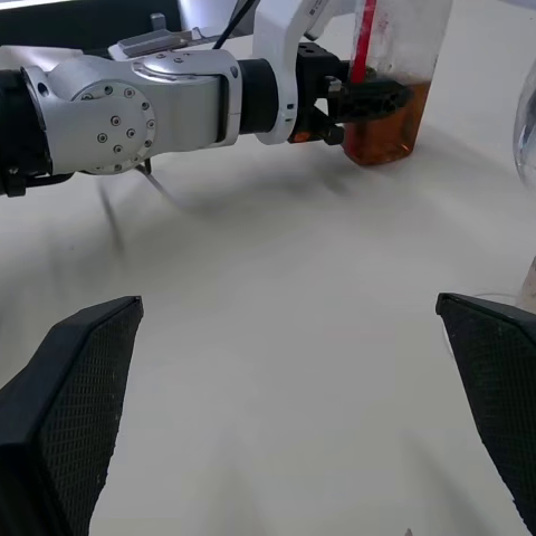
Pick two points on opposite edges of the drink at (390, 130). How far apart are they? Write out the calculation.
True size ≈ 6.8 cm
Edges: (348, 157), (423, 110)
Size in the image = sqrt((423 - 348)^2 + (157 - 110)^2) = 89 px
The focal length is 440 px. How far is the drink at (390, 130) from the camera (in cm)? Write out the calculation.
Distance from the camera = focal length * true size / size in the image = 440 * 6.8 / 89 = 33.6 cm
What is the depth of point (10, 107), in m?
0.234
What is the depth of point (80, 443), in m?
0.068
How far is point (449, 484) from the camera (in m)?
0.174
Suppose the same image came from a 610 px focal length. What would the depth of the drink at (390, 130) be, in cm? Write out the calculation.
Distance from the camera = focal length * true size / size in the image = 610 * 6.8 / 89 = 46.6 cm
